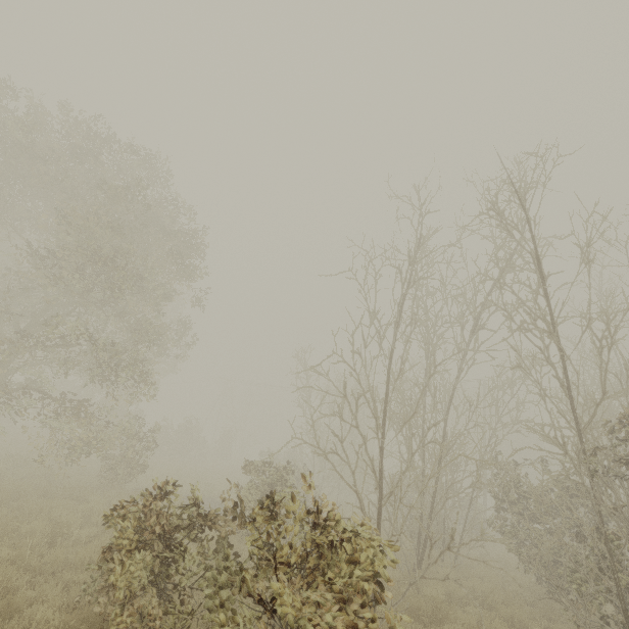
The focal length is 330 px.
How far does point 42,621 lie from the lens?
4425mm

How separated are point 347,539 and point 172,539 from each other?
276cm

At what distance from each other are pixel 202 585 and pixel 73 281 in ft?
34.5

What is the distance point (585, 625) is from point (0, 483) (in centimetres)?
1529

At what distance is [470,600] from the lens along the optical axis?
9.38 m

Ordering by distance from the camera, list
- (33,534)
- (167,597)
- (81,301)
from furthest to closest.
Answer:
1. (81,301)
2. (33,534)
3. (167,597)

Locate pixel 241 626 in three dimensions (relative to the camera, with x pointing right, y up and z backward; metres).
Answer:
(-0.77, -3.30, -3.40)

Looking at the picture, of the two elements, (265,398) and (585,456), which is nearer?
(585,456)

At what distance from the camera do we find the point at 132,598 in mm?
3999

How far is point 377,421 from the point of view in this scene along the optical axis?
25.0 ft

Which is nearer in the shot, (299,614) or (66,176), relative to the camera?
(299,614)

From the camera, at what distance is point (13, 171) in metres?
12.4

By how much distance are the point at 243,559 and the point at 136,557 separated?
19.3 ft

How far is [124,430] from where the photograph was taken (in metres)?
12.8

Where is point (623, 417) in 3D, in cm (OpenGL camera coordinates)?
(673, -225, -703)

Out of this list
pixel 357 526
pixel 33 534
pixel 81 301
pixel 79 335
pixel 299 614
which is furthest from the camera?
pixel 81 301

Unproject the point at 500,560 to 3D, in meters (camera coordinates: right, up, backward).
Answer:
(8.61, -11.36, -14.84)

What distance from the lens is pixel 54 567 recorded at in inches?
240

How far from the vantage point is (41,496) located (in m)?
10.5

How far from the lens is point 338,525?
3.59 metres

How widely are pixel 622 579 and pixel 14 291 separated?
2304cm

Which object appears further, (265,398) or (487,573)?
(265,398)
